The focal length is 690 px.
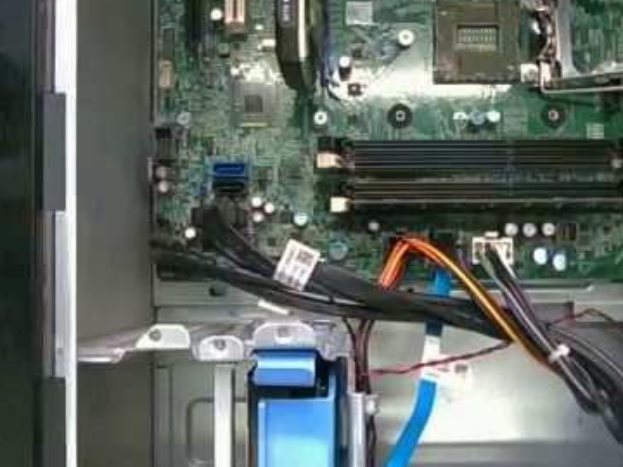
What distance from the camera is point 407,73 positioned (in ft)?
1.11

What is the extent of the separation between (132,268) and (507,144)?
0.18 meters

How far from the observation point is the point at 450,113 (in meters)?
0.34

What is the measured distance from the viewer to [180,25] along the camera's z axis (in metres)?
0.34

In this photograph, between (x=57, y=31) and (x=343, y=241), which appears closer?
(x=57, y=31)

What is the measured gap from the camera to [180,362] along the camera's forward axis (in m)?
0.35

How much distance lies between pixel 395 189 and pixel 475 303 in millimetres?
68

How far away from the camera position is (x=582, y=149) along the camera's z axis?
32.2 cm

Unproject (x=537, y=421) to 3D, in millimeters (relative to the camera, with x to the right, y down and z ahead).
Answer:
(115, 96, 341)

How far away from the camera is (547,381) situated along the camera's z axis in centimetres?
34.2

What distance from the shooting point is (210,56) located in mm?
343

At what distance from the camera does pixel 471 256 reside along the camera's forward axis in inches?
12.18

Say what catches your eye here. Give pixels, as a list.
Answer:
- blue cable [411, 424]

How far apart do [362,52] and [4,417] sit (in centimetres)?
23.5

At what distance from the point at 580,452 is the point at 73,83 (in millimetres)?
292

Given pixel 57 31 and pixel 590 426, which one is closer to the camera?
pixel 57 31

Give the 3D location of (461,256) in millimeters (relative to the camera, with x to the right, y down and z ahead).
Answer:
(68, 11, 310)
